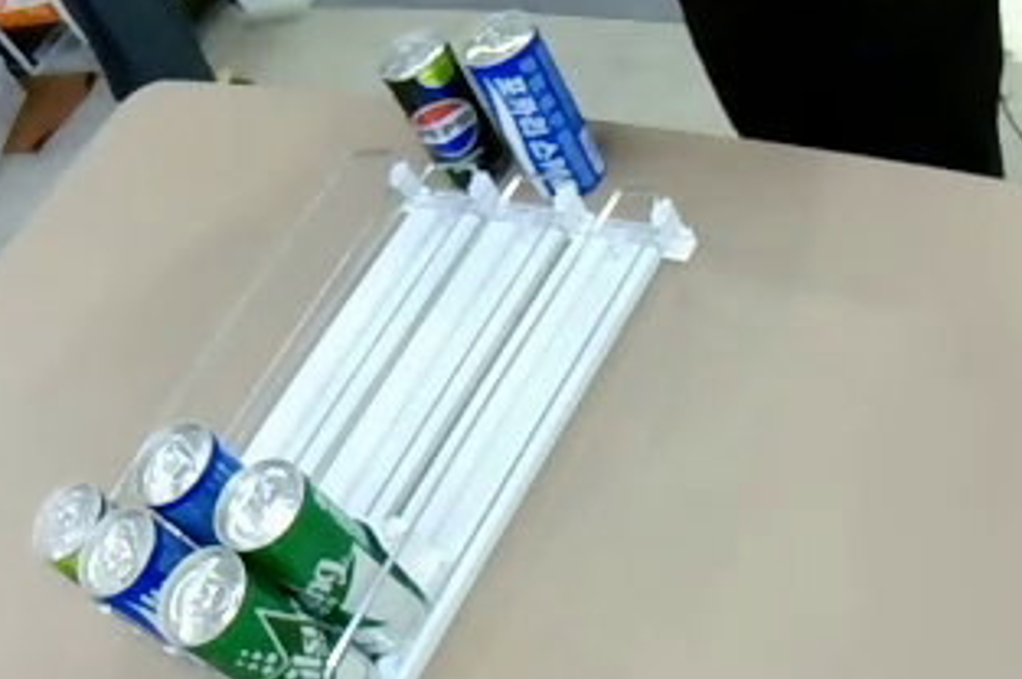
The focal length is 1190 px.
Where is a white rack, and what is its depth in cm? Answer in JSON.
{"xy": [439, 380], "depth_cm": 75.3}
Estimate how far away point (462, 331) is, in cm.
76.9
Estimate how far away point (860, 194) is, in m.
0.71
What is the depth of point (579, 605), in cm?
63.7
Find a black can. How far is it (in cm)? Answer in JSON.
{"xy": [426, 73], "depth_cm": 76.2}
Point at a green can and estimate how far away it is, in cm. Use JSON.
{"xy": [302, 543], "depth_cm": 55.9}
